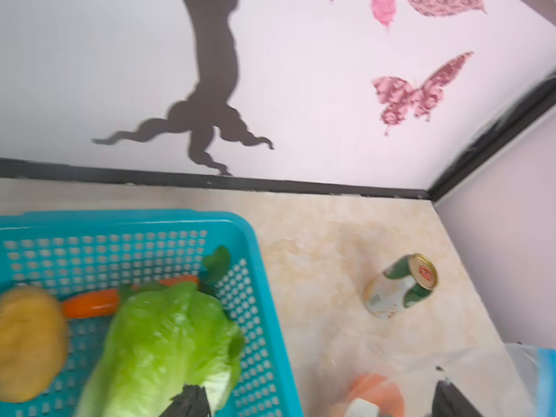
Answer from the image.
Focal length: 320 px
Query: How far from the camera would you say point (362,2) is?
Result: 39 centimeters
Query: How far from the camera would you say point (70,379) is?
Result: 32 centimeters
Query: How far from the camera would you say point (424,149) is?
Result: 68 centimeters
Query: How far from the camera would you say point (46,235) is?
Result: 30 centimeters
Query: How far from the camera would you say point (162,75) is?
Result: 41 centimeters
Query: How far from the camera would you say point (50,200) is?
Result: 41 centimeters
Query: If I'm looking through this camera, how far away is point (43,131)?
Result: 43 centimeters
